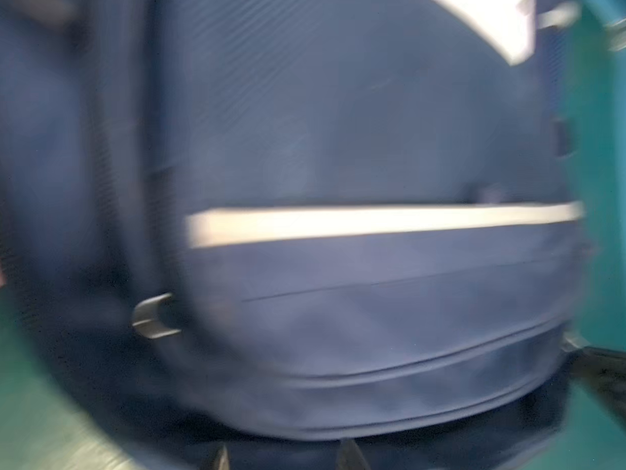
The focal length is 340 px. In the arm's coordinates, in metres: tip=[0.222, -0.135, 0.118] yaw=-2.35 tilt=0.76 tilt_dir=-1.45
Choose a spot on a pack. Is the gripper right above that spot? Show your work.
Pack: at (278, 202)
Spot straight below the gripper: (280, 426)
Gap right in the image ≈ 0.000 m
Gap up in the image ≈ 0.062 m
Image right, in the arm's axes = (cos(yaw), sin(yaw)) = (cos(-2.35), sin(-2.35)) = (-0.703, -0.711)
Image up, in the arm's axes = (-sin(yaw), cos(yaw)) = (0.711, -0.703)
Move = gap right × image right + gap up × image up = 0.000 × (-0.703, -0.711) + 0.062 × (0.711, -0.703) = (0.044, -0.044) m
New position = tip + move = (0.222, -0.135) + (0.044, -0.044) = (0.266, -0.179) m
Length of the move = √(0.044² + (-0.044)²) = 0.062 m
Lined up (within 0.02 m)? 0.062 ≥ 0.02, so no
